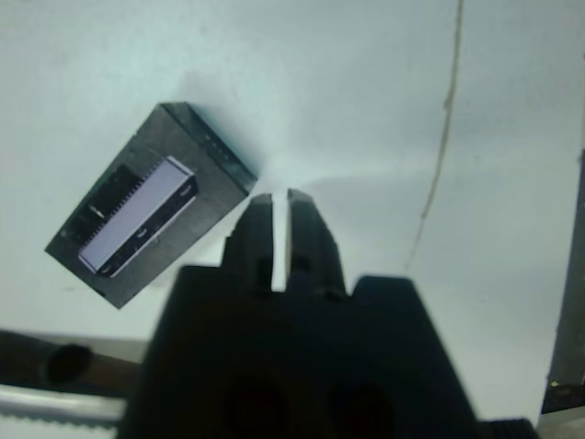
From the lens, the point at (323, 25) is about 11.5 centimetres away.
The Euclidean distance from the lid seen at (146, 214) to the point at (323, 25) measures 11.6 centimetres.
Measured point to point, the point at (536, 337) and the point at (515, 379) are 4.3 centimetres apart.
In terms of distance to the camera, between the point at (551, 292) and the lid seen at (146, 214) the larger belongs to the point at (551, 292).
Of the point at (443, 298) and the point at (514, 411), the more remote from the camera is the point at (514, 411).
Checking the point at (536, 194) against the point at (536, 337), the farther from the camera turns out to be the point at (536, 337).
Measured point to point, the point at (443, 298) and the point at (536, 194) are 7.5 centimetres apart.
